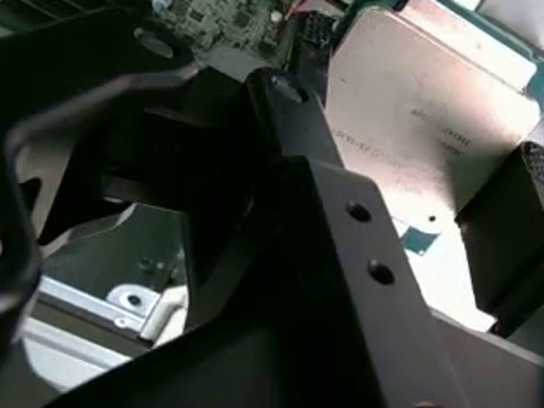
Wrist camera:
I need to know which is nearer the camera, the point at [484, 272] or the point at [259, 246]. Answer in a sentence.

The point at [259, 246] is closest.

What's the distance to the point at [97, 268] from the camera position, in cm? Tell me briefly.

23.3 centimeters, roughly.

How far away does the cpu at [432, 85] sit from the point where this was shot, in cm? Answer in a sentence.

I'd estimate 14.2 centimeters.

